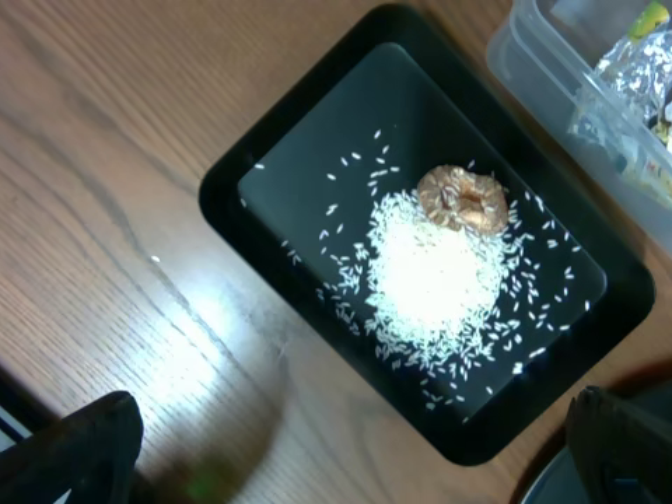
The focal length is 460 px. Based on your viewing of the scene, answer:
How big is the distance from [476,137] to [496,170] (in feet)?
0.09

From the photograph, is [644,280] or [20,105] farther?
[20,105]

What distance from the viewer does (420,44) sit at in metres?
0.30

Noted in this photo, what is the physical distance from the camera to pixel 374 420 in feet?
1.14

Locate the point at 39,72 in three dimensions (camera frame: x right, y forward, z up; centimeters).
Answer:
(-20.6, 32.4, 12.6)

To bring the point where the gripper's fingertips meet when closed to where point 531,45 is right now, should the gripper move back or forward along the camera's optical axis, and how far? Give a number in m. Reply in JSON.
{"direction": "forward", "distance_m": 0.149}

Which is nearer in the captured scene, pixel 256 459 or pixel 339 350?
pixel 339 350

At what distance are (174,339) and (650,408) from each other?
1.207 ft

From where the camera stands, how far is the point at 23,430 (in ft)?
1.09

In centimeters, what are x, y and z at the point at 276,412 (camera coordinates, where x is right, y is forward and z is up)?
(-4.5, 34.8, -12.2)

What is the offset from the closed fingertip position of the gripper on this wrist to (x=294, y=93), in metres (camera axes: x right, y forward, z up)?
(-0.030, 0.198, 0.136)

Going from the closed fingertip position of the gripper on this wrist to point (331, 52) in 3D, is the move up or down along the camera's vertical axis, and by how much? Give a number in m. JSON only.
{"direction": "up", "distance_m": 0.158}

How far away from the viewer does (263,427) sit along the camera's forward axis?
0.35m

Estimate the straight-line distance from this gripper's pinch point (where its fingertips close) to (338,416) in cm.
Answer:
26.8

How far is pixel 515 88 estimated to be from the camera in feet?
1.01

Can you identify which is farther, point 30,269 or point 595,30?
point 30,269

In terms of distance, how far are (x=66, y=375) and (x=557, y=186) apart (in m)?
0.39

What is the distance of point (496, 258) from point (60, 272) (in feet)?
1.04

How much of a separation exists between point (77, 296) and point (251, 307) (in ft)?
0.42

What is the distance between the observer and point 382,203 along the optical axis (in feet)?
1.07

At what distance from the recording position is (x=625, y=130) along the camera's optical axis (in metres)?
0.24

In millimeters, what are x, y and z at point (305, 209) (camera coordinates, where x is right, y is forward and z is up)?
(-21, 327, 30)

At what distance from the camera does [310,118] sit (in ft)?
1.05

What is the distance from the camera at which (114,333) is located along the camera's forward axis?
343mm

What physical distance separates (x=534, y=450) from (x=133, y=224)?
34.9cm
